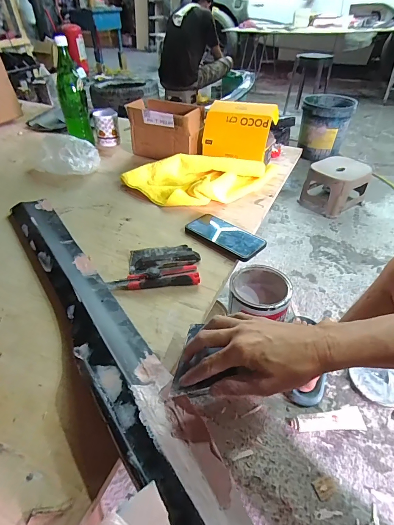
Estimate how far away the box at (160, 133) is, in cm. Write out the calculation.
Opposite edges: (127, 115), (205, 115)
Physical size across the view ≈ 24.3 cm
Size in the image = 205 − 127 = 78 px
Focal length ≈ 310 px
Depth = focal length × physical size / size in the image = 310 × 24.3 / 78 = 96.6 cm
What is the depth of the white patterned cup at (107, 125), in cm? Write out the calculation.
Opposite edges: (104, 108), (109, 147)
Physical size across the view ≈ 13.4 cm
Size in the image = √((109 − 104)² + (147 − 108)²) = 39 px
Depth = focal length × physical size / size in the image = 310 × 13.4 / 39 = 106.5 cm
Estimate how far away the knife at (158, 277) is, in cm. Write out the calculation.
Opposite edges: (107, 283), (199, 275)
Physical size across the view ≈ 16.2 cm
Size in the image = √((199 − 107)² + (283 − 275)²) = 92 px
Depth = focal length × physical size / size in the image = 310 × 16.2 / 92 = 54.6 cm
